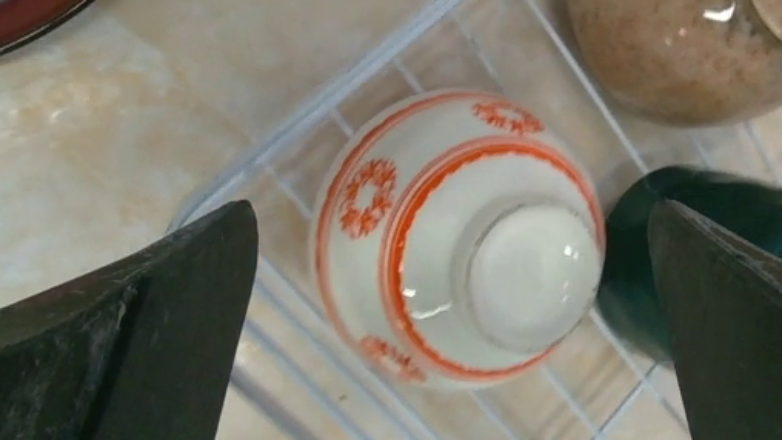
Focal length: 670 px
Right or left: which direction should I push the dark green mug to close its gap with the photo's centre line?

left

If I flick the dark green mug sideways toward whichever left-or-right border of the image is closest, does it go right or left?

right

